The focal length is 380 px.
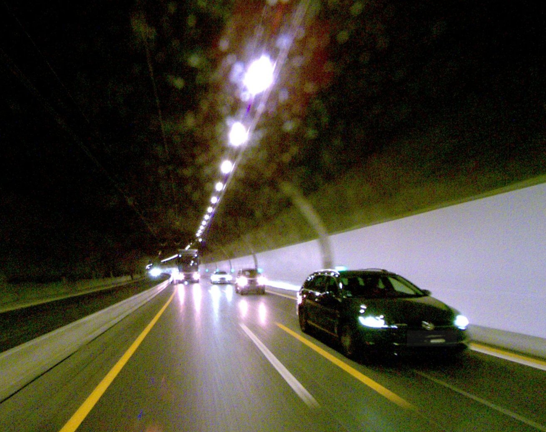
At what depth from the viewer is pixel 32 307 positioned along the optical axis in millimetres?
16032

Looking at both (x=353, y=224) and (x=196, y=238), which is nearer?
(x=353, y=224)

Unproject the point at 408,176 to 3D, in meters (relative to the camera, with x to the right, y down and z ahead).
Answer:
(3.61, -1.02, 11.87)

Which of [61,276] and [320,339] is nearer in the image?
[320,339]

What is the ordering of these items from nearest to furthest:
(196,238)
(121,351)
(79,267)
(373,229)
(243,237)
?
(121,351) → (373,229) → (79,267) → (243,237) → (196,238)

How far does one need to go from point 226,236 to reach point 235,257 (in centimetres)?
596

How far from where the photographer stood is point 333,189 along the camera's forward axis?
1637cm

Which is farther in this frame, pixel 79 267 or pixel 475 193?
pixel 79 267

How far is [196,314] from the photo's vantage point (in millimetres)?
13283

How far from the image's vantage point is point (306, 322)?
845 cm

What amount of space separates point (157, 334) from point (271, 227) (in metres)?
19.4

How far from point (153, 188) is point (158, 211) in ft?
39.2

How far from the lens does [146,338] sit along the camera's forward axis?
8.66 meters

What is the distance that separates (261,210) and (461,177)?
17647 millimetres

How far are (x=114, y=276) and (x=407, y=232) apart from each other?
1603 inches

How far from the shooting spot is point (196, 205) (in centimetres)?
3814

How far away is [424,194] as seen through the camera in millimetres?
11759

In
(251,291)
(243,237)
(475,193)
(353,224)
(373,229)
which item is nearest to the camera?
(475,193)

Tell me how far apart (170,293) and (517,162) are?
20.7 meters

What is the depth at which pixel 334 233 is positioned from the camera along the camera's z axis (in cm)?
1879

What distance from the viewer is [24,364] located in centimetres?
439

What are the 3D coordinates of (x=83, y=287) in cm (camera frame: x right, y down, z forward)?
(-1652, 604, 2999)

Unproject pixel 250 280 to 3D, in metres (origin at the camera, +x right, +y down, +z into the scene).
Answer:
(-1.53, 4.07, 23.96)
